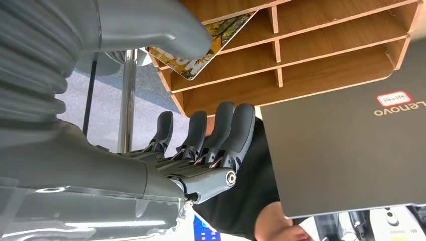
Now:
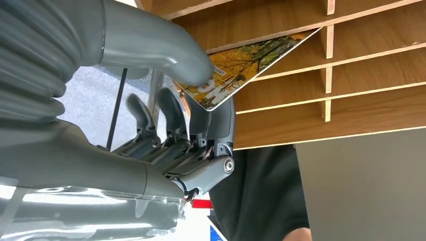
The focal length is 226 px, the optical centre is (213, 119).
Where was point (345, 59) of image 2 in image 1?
[287, 33]
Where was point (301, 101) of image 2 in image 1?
[258, 69]
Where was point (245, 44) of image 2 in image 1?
[210, 22]
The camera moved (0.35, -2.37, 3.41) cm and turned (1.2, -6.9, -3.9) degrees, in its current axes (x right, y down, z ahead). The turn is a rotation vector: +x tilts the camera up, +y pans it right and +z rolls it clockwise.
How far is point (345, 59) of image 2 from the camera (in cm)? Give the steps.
In image 1: (287, 33)
Lens distortion: small
With the camera's turn undone = (287, 33) rotated by (-1.2, 6.9, 3.9) degrees = (324, 41)
Shift in x = 324 - 345 = -21 px
Pixels from centre = 324 - 213 = 111 px
Depth = (focal length * move right - pixels from centre * move ahead) / shift = (226 * 0.35 - 111 * 3.41) / (-21) = (79.1 - 378.51) / (-21) = -299.41 / (-21) = 14.3 cm
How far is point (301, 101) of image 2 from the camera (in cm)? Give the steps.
In image 1: (258, 69)
Lens distortion: small
With the camera's turn undone = (258, 69) rotated by (-1.2, 6.9, 3.9) degrees = (290, 77)
Shift in y = 77 - 101 = -24 px
Pixels from centre = 77 - 119 = -42 px
Depth = (focal length * move down - pixels from centre * move ahead) / shift = (226 * (-2.37) - (-42) * 3.41) / (-24) = (-535.62 - (-143.22)) / (-24) = -392.4 / (-24) = 16.3 cm
